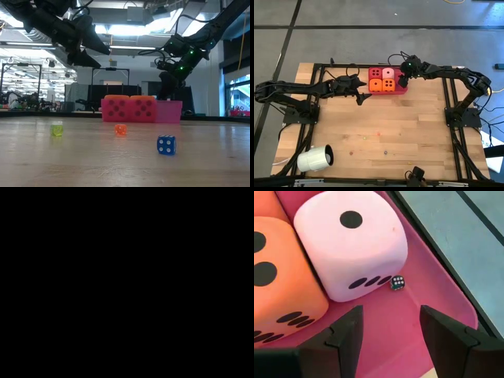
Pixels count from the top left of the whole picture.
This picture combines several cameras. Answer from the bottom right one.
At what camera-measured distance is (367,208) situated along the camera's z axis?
0.452ft

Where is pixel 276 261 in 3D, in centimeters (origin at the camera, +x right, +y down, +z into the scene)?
(-7.2, -1.6, 11.7)

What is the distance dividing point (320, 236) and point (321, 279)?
0.111 feet

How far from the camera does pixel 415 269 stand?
0.213 metres

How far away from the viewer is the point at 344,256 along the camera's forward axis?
12.4cm

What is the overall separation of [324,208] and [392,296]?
0.115m

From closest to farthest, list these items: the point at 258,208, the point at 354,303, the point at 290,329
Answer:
1. the point at 258,208
2. the point at 290,329
3. the point at 354,303

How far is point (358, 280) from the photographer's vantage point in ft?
0.471

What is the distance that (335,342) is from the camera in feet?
0.202

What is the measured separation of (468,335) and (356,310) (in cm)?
5.7

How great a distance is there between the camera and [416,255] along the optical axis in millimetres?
220

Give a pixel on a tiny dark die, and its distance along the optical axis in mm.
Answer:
(397, 283), 197 mm

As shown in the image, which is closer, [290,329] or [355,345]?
[355,345]

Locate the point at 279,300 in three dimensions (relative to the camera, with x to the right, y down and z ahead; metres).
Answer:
(-0.068, 0.011, 0.115)

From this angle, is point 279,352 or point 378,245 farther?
point 378,245

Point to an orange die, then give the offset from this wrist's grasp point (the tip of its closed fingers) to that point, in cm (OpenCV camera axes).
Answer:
(254, 279), offset (-9.3, -2.2, 0.1)

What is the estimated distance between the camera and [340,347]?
6.1cm

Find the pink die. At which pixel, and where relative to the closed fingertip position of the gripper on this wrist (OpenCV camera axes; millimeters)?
(350, 243), offset (-31, -49, 16)

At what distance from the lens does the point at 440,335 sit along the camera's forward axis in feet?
0.258

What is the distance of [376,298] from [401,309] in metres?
0.032
